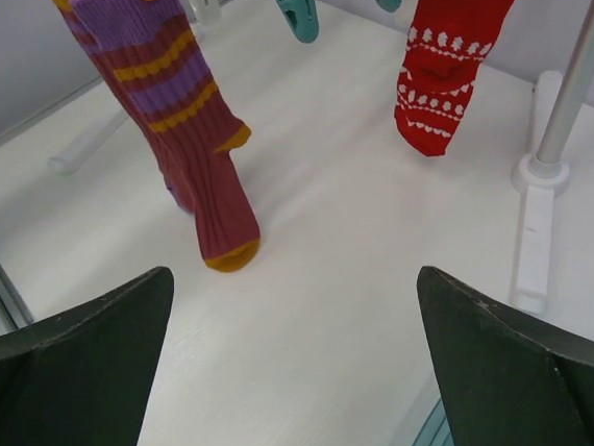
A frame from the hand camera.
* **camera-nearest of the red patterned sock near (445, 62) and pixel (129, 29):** Pixel (129, 29)
